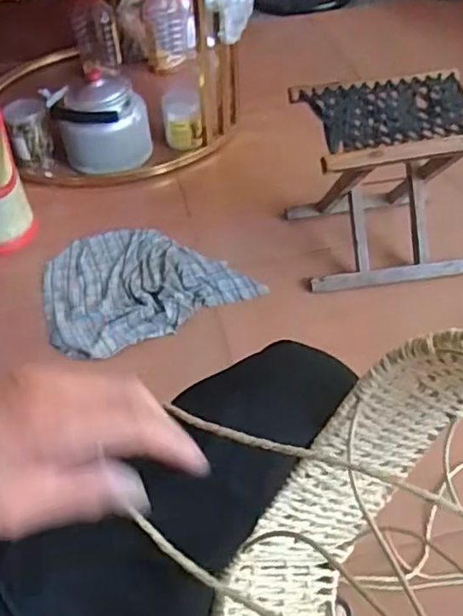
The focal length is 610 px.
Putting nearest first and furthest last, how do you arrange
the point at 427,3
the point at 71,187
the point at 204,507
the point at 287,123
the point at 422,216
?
1. the point at 204,507
2. the point at 422,216
3. the point at 71,187
4. the point at 287,123
5. the point at 427,3

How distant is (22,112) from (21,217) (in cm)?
26.7

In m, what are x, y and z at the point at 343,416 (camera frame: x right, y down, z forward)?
(0.067, 0.065, 0.369)

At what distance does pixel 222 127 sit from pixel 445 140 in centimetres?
69.2

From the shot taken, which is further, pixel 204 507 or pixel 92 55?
pixel 92 55

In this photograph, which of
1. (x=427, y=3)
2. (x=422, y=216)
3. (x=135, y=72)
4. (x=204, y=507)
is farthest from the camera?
(x=427, y=3)

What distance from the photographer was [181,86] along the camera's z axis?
4.874ft

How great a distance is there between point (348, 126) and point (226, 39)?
448mm

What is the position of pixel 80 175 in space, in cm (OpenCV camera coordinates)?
(-34.7, -30.5, 137.2)

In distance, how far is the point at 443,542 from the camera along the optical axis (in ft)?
2.713

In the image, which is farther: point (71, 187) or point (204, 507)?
point (71, 187)

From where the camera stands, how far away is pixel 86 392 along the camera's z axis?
32.4 centimetres

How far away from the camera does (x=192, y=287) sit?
3.756 ft

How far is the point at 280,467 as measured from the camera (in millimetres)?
377

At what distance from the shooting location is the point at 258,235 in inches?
49.82

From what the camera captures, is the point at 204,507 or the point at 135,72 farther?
the point at 135,72

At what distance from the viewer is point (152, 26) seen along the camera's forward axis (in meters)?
1.723

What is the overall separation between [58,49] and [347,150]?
1160 millimetres

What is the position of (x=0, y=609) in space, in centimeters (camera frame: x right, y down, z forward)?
(-13.2, 17.2, 34.9)

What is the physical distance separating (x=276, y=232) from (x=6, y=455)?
1020 millimetres

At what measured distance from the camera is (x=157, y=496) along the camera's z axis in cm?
35.9

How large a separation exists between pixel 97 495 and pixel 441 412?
23.5 cm

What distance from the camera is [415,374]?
1.242 feet
